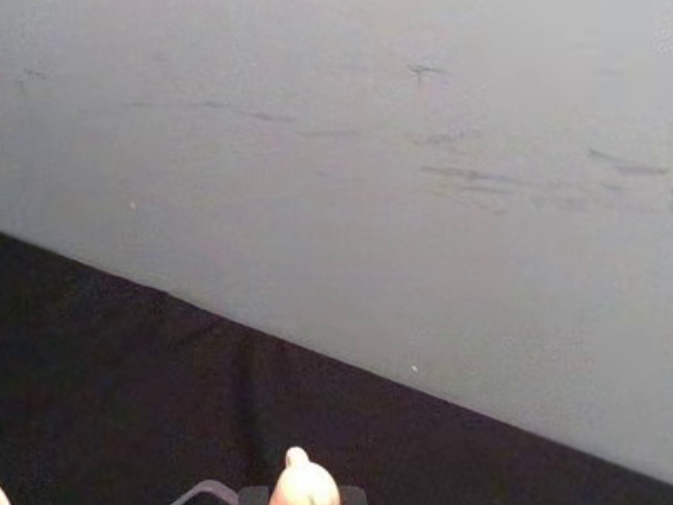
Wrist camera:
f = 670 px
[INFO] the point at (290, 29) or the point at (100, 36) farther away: point at (100, 36)
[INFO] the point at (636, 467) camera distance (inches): 16.4
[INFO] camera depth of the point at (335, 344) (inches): 20.3
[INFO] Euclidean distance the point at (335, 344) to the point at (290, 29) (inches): 9.1
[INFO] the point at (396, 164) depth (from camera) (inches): 17.4
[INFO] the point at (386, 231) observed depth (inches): 18.1
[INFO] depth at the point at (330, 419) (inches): 17.1
